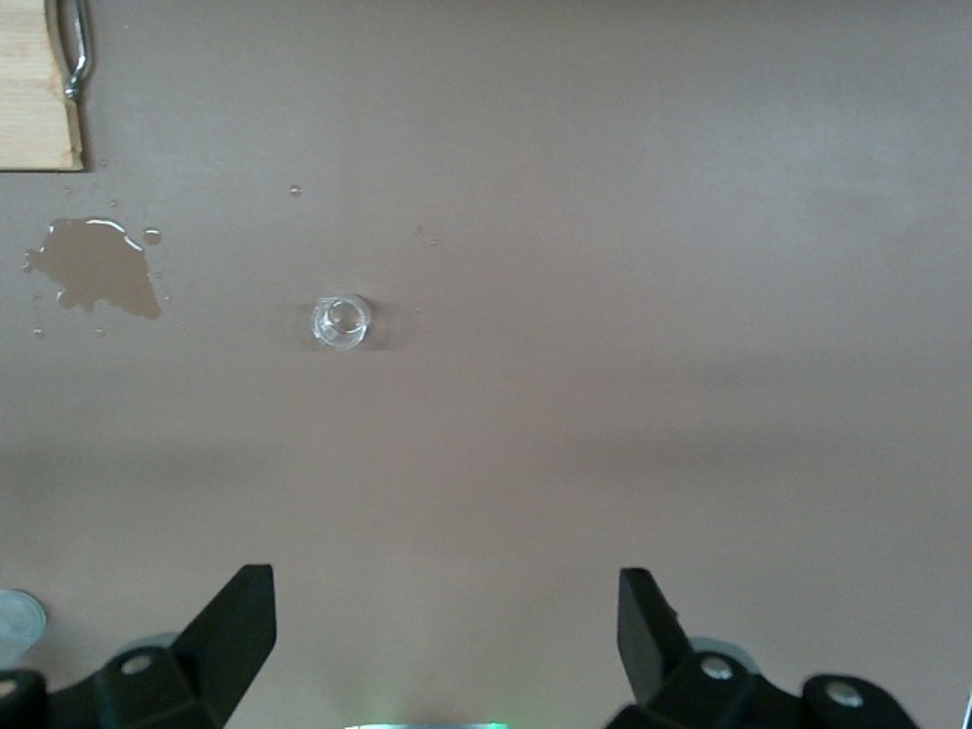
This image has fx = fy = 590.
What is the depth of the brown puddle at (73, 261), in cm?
56.1
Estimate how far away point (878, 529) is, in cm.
67.1
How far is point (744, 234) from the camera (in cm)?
59.2
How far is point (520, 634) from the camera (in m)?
0.683
